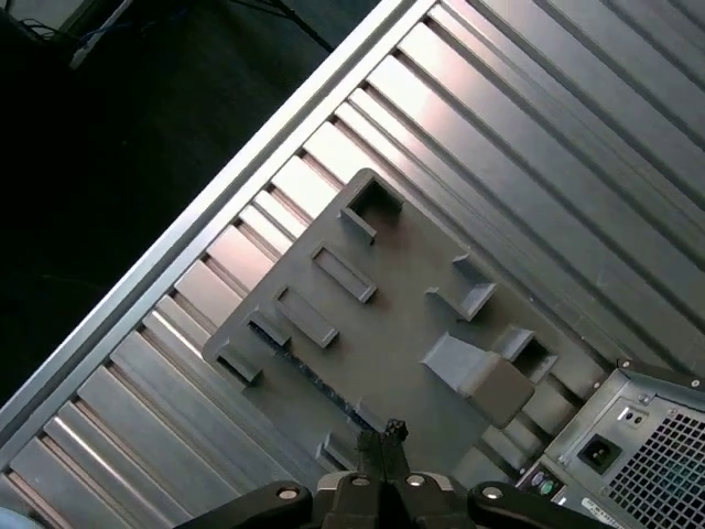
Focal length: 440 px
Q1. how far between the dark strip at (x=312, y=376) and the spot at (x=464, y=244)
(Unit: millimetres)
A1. 166 mm.

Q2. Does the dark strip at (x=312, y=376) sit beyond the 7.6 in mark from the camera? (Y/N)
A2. Y.

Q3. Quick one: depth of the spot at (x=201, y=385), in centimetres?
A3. 35.9 cm.

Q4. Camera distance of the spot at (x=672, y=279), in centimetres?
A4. 36.5 cm.

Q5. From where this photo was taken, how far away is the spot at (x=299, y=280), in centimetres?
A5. 35.6 cm.

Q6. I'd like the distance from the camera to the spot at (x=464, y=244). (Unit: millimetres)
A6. 366 mm.

